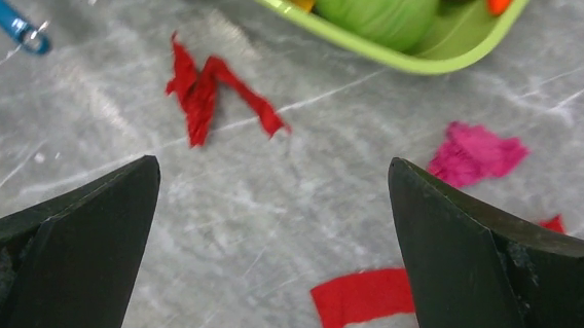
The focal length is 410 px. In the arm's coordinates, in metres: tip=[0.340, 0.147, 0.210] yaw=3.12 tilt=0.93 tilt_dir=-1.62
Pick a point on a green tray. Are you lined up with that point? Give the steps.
Green tray: at (465, 34)
Spot straight below the gripper: (275, 153)
Gap right in the image ≈ 0.147 m
Gap up in the image ≈ 0.092 m
Image right, in the arm's axes = (cos(yaw), sin(yaw)) = (cos(3.12), sin(3.12)) = (-1.000, 0.022)
Image up, in the arm's axes = (-sin(yaw), cos(yaw)) = (-0.022, -1.000)
Move = gap right · image right + gap up · image up = 0.147 · (-1.000, 0.022) + 0.092 · (-0.022, -1.000) = (-0.149, -0.089) m
Goal = tip + move = (0.340, 0.147) + (-0.149, -0.089) = (0.191, 0.058) m
Length of the move = √((-0.149)² + (-0.089)²) = 0.174 m
Lined up (within 0.02 m)? 0.174 ≥ 0.02, so no
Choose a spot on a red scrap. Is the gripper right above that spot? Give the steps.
Red scrap: at (194, 87)
Spot straight below the gripper: (275, 153)
Gap right in the image ≈ -0.065 m
Gap up in the image ≈ 0.054 m
Image right, in the arm's axes = (cos(yaw), sin(yaw)) = (cos(3.12), sin(3.12)) = (-1.000, 0.022)
Image up, in the arm's axes = (-sin(yaw), cos(yaw)) = (-0.022, -1.000)
Move = gap right · image right + gap up · image up = -0.065 · (-1.000, 0.022) + 0.054 · (-0.022, -1.000) = (0.064, -0.055) m
Goal = tip + move = (0.340, 0.147) + (0.064, -0.055) = (0.404, 0.092) m
Length of the move = √(0.064² + (-0.055)²) = 0.084 m
Lined up (within 0.02 m)? 0.084 ≥ 0.02, so no
